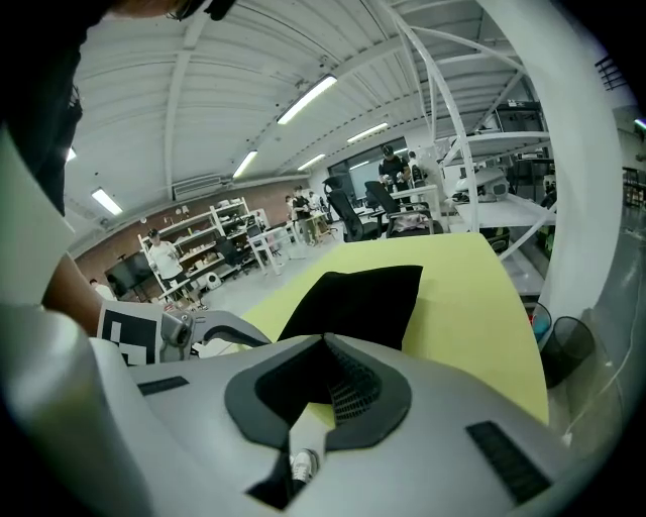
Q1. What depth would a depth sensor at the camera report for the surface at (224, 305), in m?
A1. roughly 2.24 meters

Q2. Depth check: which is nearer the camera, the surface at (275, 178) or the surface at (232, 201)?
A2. the surface at (232, 201)

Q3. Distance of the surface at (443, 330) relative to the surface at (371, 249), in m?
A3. roughly 0.43 meters

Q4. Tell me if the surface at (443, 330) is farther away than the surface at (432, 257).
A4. nope

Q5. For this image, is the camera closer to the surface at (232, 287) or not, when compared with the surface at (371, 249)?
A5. nope

